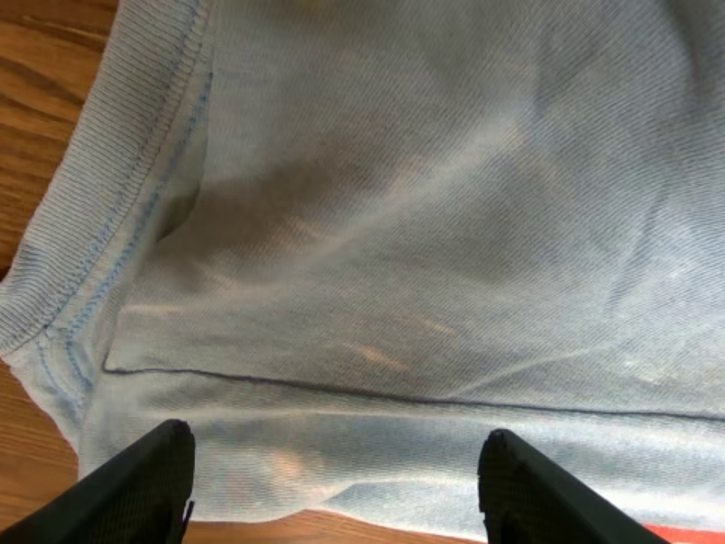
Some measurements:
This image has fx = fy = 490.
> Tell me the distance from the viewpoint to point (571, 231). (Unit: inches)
4.4
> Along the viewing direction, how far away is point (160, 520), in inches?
3.2
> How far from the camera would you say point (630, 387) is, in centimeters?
13.8
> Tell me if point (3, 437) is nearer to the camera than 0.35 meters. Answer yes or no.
yes
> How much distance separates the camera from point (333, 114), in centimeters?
10.1
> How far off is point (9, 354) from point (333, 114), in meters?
0.119
